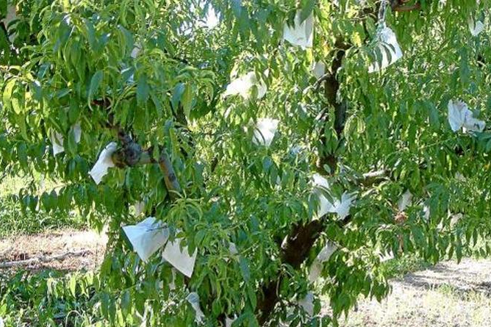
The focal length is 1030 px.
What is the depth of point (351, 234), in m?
4.495
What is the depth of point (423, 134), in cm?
429.2
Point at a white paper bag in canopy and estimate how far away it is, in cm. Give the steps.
Position in the image: (147, 236)
Edge pixels: (131, 243), (168, 228)
Size in pixels = sqrt((168 - 131)^2 + (243 - 228)^2) = 40 px
True size: about 15.1 cm
Depth = focal length * true size / size in pixels = 1030 * 15.1 / 40 = 388.8 cm
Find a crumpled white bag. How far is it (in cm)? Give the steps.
Position in the image: (386, 49)
Edge pixels: (381, 70), (389, 28)
Size in pixels = sqrt((389 - 381)^2 + (70 - 28)^2) = 43 px
True size: about 16.8 cm
Depth = focal length * true size / size in pixels = 1030 * 16.8 / 43 = 402.4 cm
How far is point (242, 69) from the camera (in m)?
4.087
